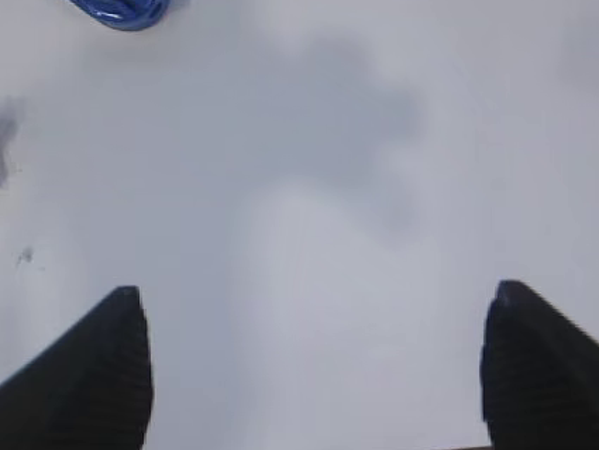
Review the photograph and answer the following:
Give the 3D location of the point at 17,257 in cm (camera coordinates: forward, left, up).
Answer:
(29.8, 11.8, -1.3)

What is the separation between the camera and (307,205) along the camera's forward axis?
292 millimetres

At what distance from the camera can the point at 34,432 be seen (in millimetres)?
79

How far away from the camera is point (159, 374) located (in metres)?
0.300

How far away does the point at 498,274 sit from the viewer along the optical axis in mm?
292

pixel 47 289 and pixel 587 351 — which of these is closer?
pixel 587 351

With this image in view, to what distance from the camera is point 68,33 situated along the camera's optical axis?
290 millimetres

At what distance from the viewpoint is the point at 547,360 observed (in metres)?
0.093

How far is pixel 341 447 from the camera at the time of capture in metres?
0.299

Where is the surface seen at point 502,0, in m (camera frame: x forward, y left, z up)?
(0.283, -0.086, 0.094)

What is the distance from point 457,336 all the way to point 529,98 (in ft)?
0.343

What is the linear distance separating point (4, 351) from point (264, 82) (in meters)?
0.156

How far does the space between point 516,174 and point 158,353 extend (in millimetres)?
168

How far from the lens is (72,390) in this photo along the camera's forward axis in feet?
0.291

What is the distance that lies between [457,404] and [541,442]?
0.679ft

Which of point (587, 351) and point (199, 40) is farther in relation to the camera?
point (199, 40)

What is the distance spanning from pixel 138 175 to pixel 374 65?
0.360 ft

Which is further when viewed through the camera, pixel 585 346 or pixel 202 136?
pixel 202 136

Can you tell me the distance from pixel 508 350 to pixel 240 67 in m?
0.209

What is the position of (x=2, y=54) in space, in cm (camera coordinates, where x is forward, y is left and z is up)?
(29.2, 12.6, 7.2)

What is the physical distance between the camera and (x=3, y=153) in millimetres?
295
